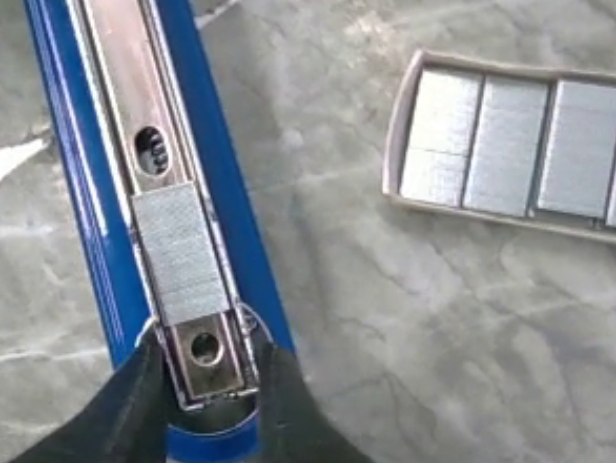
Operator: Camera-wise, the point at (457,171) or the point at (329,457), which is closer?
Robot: It looks like the point at (329,457) is nearer.
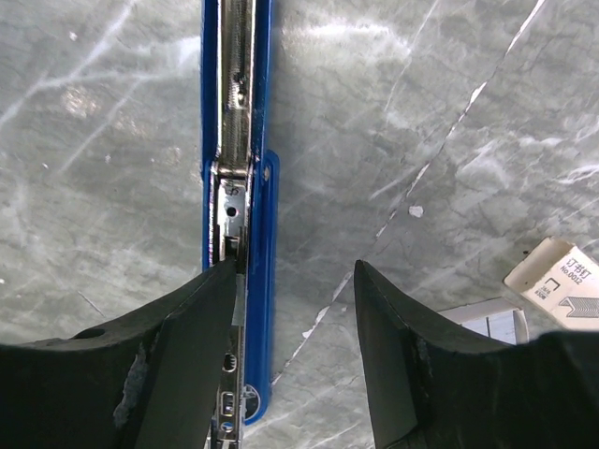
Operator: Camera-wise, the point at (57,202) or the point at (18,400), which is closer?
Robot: It looks like the point at (18,400) is nearer.
